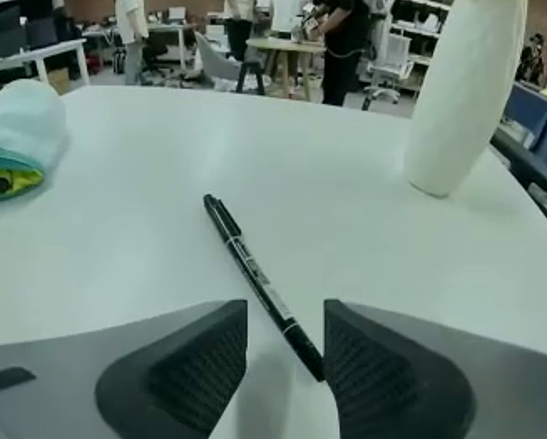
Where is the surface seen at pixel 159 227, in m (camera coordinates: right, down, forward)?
(-0.082, 0.007, 0.177)

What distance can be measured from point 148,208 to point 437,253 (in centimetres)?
22.2

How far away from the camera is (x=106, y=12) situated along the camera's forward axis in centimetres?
341.1

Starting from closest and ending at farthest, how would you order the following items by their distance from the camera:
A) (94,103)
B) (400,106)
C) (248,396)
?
(248,396)
(94,103)
(400,106)

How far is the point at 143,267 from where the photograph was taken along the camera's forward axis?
0.500ft

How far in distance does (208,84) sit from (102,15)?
3442mm

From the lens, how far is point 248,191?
8.32 inches

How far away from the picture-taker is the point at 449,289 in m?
0.15

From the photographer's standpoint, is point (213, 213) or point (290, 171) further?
point (290, 171)

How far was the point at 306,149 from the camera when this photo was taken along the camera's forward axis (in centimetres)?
26.8

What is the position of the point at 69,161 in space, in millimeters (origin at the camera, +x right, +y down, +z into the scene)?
(-228, -57, 236)

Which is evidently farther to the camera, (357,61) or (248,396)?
(357,61)

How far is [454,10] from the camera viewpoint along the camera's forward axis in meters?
0.13

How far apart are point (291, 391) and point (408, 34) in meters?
4.17

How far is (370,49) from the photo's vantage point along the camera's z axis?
1.61m

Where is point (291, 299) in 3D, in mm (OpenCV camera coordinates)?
(10, 45, 143)

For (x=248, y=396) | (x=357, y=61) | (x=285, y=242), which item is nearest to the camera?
(x=248, y=396)

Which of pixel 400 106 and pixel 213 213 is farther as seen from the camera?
pixel 400 106

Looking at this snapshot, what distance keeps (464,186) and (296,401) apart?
25.8 cm

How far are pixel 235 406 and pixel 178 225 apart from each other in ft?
0.40

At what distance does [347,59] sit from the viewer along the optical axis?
1617 millimetres

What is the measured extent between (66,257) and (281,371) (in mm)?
156

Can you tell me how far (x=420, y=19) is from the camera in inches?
99.13
